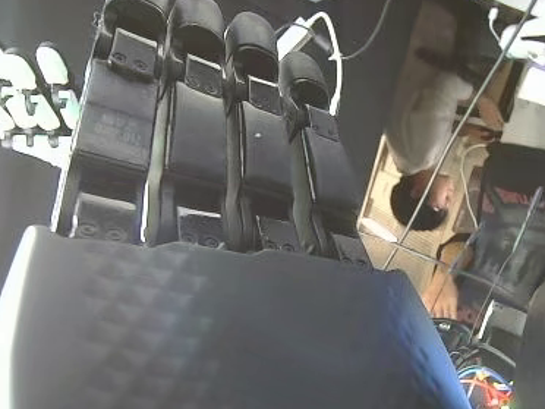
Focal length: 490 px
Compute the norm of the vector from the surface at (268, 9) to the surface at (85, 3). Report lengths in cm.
Roughly 27.6 centimeters.
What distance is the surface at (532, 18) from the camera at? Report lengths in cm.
Roughly 96.4 centimeters.
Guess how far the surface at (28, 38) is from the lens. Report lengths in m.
Roughly 0.792 meters.
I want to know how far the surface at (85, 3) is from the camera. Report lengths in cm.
Roughly 79.2 centimeters.
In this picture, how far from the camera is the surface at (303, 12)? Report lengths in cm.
Roughly 86.0 centimeters.
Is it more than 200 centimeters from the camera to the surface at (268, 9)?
No.
